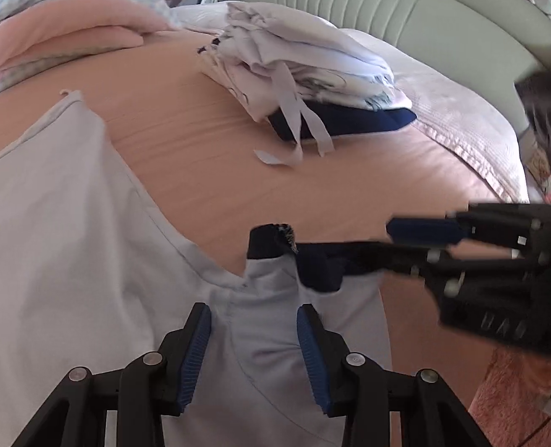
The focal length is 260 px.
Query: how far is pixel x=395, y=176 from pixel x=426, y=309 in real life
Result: About 145 mm
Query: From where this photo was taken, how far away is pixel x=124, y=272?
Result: About 116 mm
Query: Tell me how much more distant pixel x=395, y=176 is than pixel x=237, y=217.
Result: About 79 mm
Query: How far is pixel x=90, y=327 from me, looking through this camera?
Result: About 96 mm
